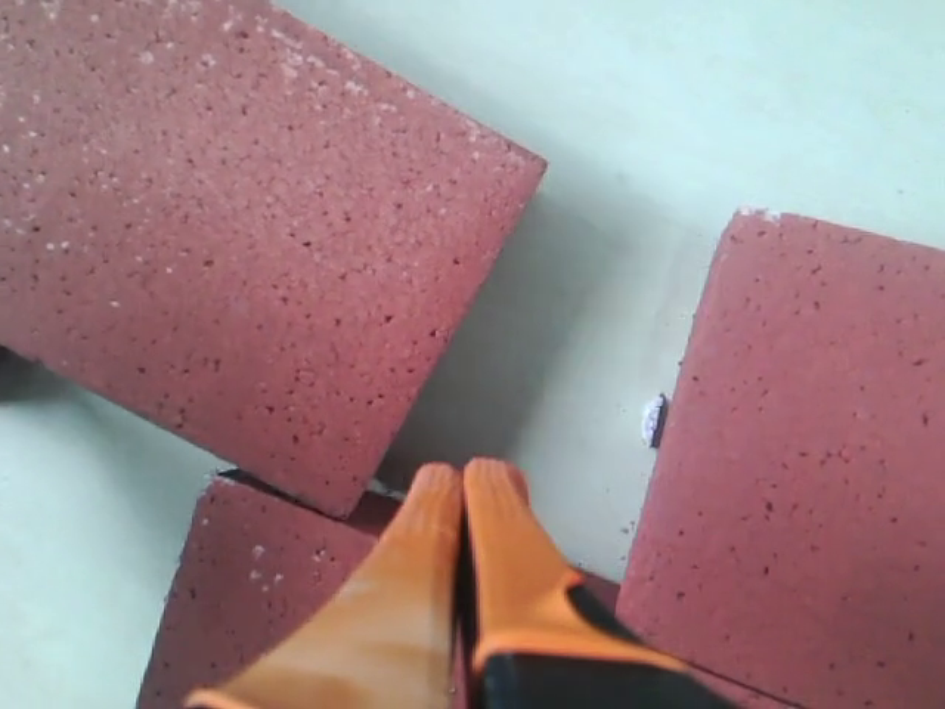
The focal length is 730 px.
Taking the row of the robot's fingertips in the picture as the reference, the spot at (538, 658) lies below it.
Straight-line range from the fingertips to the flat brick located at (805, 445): 0.11 m.
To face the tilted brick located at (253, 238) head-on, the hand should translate 0.06 m left and 0.03 m up.
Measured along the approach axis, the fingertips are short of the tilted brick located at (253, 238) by 0.09 m.
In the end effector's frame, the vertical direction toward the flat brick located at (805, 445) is down.
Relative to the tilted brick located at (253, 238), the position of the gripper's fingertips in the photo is lower.
